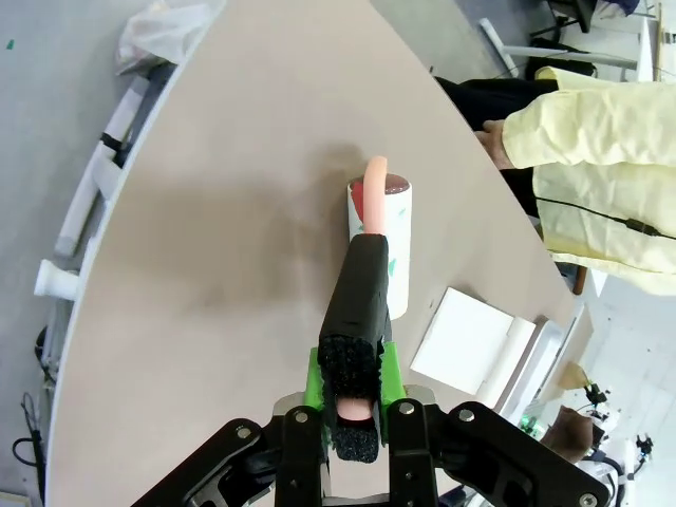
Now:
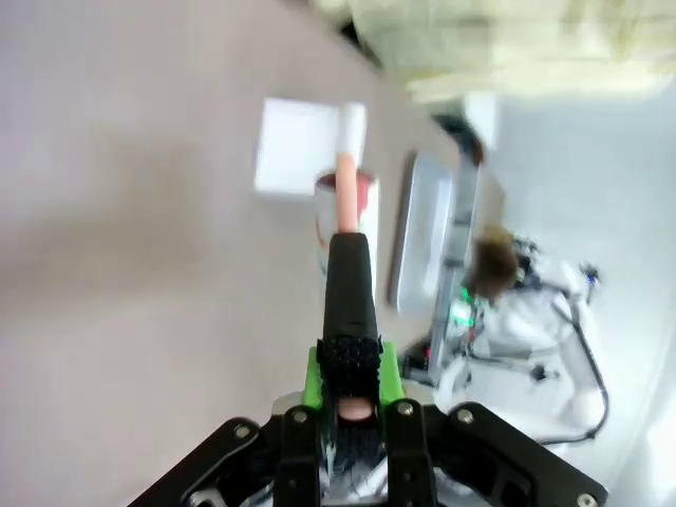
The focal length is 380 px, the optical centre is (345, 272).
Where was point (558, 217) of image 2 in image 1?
[635, 366]
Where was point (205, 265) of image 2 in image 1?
hidden
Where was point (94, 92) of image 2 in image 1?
[305, 283]
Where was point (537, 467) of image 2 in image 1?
on the gripper
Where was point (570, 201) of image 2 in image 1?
[651, 353]
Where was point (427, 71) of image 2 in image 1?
[581, 253]
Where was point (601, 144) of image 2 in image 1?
out of view
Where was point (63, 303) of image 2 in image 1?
hidden
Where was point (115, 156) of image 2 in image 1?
[306, 347]
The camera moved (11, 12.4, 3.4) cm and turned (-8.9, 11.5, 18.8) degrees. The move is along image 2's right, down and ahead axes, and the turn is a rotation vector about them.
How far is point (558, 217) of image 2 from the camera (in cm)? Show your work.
Match in image 1: (635, 366)
Lens distortion: too large to triangulate
Estimated depth: about 333.2 cm
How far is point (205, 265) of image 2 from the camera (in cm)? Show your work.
Match in image 1: hidden, so can't triangulate
Estimated depth: about 37.3 cm
